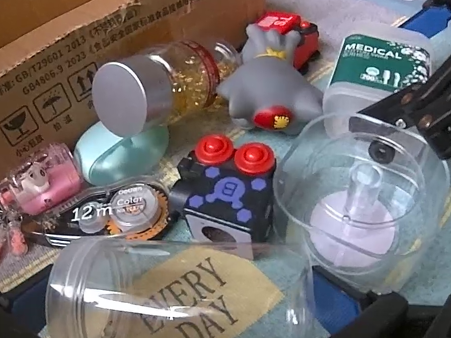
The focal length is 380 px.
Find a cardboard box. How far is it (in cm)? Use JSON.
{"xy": [12, 70], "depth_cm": 18.0}
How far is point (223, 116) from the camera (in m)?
0.240
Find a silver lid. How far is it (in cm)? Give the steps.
Pixel: (133, 90)
Edge pixels: (124, 60), (141, 131)
Span in the image = sqrt((141 - 124)**2 + (131 - 60)**2) = 73 px
Actual span ~ 3.5 cm
Depth = focal length * actual span / span in the image = 380 * 3.5 / 73 = 18.2 cm
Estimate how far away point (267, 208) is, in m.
0.163
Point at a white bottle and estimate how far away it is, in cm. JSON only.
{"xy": [381, 59], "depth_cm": 18.9}
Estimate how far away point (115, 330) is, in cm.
11.4
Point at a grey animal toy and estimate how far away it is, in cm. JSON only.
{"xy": [267, 92], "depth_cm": 19.3}
